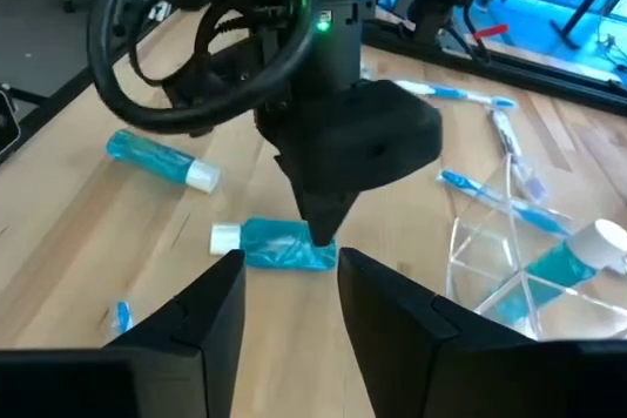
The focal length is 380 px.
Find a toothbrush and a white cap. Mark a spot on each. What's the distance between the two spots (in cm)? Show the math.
Toothbrush: pixel (431, 89), depth ≈ 50.5 cm
White cap: pixel (600, 243), depth ≈ 19.8 cm
Offset across the image ≈ 17.8 cm
Depth offset = 50.5 − 19.8 = 30.7 cm
Total distance = √(offset across the image² + depth offset²) = √(17.8² + 30.7²) = 35.5 cm
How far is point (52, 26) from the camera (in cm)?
209.3
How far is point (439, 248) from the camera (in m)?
0.318
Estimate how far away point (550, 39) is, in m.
3.363
